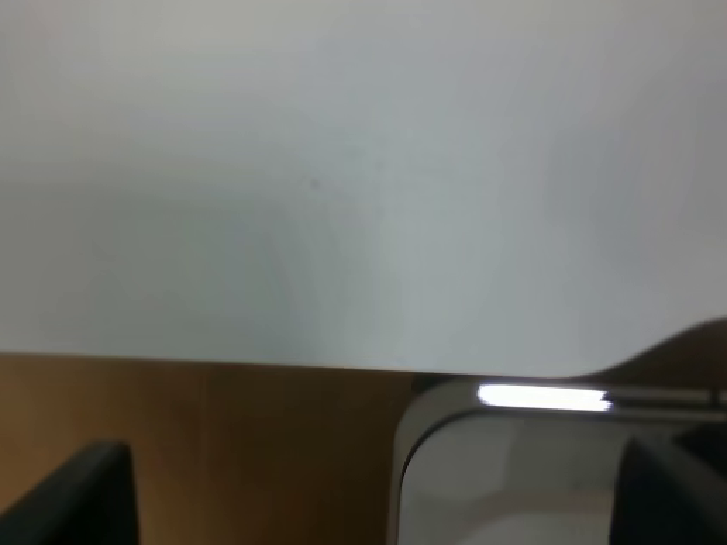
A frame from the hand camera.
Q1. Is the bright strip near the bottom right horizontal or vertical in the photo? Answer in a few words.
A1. Roughly horizontal

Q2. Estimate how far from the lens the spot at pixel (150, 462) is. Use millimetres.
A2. 299mm

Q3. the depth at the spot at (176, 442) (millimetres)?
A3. 298mm

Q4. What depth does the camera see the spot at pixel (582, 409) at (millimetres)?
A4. 287mm

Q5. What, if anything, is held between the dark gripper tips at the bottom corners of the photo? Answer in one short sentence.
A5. Nothing is clearly held between the gripper tips.

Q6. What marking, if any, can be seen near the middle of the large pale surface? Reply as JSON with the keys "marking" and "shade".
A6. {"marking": "small speck", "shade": "dark"}

